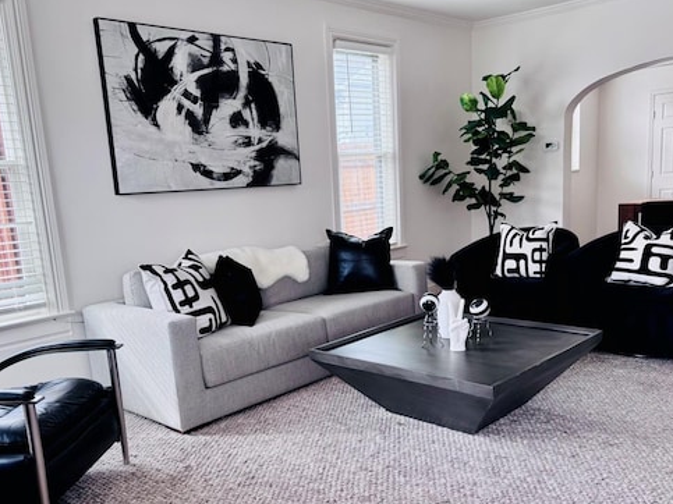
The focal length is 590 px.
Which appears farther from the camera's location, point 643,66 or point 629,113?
point 629,113

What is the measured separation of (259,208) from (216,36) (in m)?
1.21

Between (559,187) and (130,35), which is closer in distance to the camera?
(130,35)

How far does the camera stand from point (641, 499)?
2.17m

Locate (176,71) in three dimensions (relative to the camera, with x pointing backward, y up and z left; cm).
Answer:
(-381, 116, 103)

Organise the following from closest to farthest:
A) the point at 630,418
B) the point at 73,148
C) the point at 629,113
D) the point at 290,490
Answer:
the point at 290,490 → the point at 630,418 → the point at 73,148 → the point at 629,113

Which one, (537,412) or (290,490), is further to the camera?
(537,412)

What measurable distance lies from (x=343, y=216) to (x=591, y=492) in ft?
10.6

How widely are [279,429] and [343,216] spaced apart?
8.13 feet

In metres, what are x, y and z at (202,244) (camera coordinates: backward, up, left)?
(-4.05, 0.05, 0.92)

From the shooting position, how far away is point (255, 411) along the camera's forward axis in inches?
126

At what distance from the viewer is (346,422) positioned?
2999 millimetres

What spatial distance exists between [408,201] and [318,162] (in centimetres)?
120

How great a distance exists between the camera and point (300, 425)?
2995 millimetres

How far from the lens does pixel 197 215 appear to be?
3994 millimetres

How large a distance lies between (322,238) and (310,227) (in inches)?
6.4

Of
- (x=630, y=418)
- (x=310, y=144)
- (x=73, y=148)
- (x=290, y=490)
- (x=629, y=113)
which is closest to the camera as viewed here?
(x=290, y=490)

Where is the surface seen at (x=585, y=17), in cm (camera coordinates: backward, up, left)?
(-541, 213, -227)

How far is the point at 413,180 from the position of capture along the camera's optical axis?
5623 mm

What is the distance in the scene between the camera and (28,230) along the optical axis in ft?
10.8

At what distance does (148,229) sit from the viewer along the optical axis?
12.3 ft

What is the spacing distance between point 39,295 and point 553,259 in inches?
130

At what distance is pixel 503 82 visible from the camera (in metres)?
5.57
